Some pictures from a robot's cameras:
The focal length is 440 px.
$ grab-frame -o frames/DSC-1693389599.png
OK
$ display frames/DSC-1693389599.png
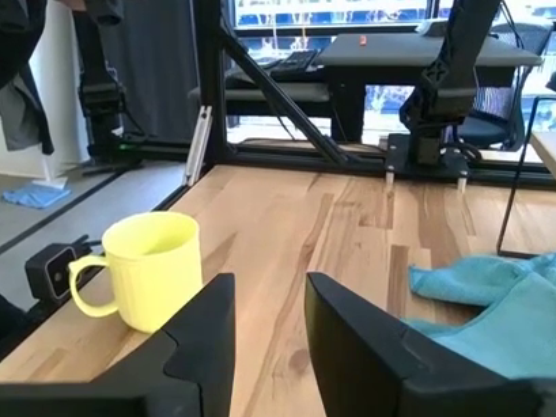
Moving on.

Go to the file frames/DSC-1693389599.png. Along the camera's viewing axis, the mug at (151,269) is 35.6 cm out.
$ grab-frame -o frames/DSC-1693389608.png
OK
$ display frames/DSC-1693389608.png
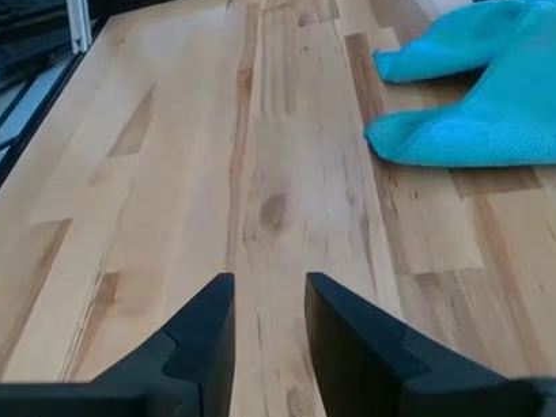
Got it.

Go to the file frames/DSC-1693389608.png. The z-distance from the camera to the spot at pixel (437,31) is 35.5 cm.
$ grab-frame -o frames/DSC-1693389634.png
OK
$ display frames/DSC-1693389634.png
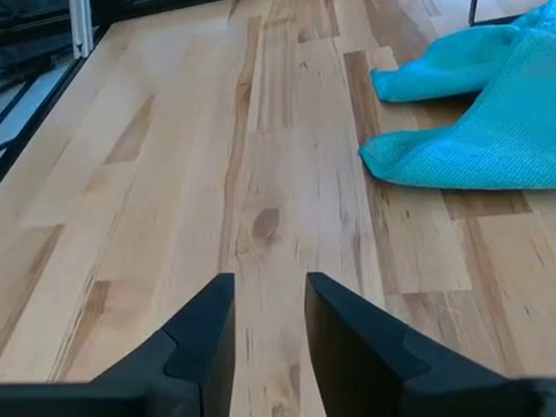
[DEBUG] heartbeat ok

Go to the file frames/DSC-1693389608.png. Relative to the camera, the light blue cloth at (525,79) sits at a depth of 28.6 cm.
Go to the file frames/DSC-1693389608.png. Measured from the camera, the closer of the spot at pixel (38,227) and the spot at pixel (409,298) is the spot at pixel (409,298).
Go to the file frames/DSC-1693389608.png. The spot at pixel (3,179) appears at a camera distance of 38.0 cm.
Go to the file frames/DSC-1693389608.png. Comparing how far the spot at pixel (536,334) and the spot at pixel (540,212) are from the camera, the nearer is the spot at pixel (536,334).
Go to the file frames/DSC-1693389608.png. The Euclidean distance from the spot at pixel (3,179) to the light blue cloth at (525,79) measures 41.5 cm.
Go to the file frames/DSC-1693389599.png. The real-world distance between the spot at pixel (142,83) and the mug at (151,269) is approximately 291.5 cm.
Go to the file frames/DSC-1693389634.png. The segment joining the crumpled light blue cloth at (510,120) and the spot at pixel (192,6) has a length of 48.0 cm.
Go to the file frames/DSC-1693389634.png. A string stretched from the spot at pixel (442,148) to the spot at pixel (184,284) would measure 17.7 cm.
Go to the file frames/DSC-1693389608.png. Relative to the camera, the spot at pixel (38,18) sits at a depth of 64.6 cm.
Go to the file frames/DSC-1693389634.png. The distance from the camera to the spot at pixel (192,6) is 61.7 cm.
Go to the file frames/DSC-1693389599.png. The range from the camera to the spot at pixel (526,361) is 35.5 cm.
